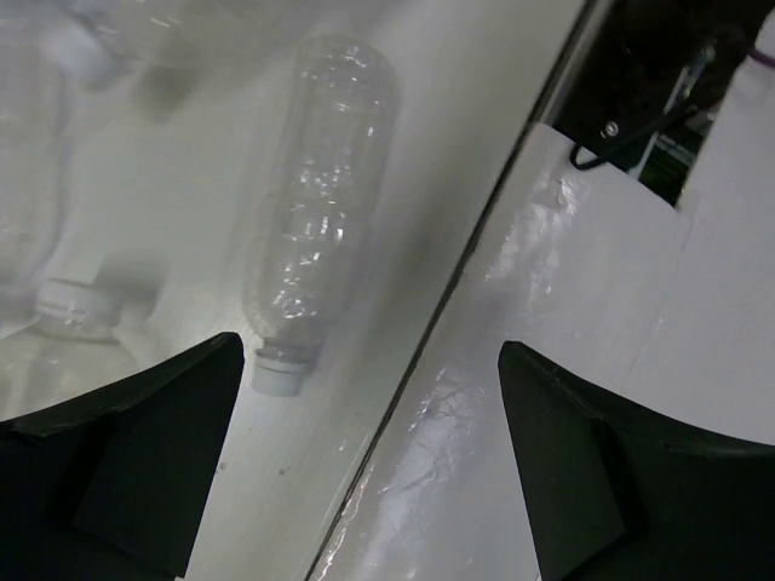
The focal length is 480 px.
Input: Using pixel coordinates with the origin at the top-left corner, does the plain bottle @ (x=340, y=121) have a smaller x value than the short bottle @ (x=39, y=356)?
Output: no
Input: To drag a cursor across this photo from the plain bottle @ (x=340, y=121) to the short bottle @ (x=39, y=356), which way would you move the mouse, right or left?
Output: left
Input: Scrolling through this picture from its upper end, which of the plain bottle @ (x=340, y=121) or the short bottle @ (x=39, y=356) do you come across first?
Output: the plain bottle
